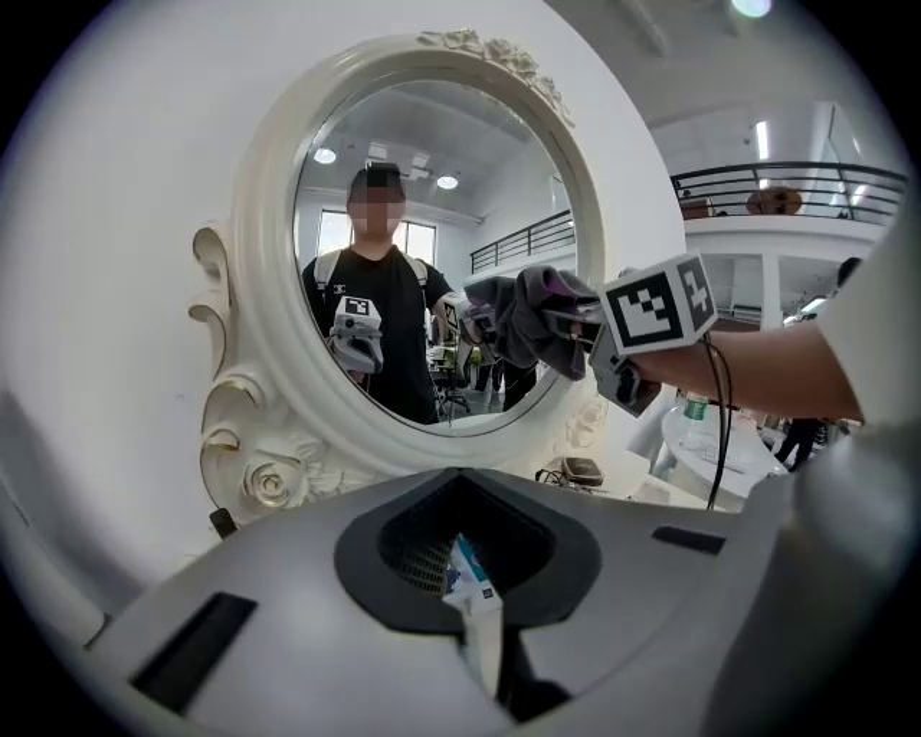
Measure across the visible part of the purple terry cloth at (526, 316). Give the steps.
Physical size ~ 13.7 cm
Opposite edges: (519, 367), (534, 267)
Apparent size = sqrt((534 - 519)**2 + (367 - 267)**2) = 101 px
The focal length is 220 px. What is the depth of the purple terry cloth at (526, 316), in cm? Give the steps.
Distance = focal length * physical size / apparent size = 220 * 13.7 / 101 = 29.8 cm
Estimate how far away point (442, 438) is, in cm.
25.4
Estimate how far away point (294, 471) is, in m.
0.162
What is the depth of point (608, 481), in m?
0.320
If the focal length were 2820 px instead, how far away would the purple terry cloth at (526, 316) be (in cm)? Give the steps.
Distance = focal length * physical size / apparent size = 2820 * 13.7 / 101 = 382.5 cm
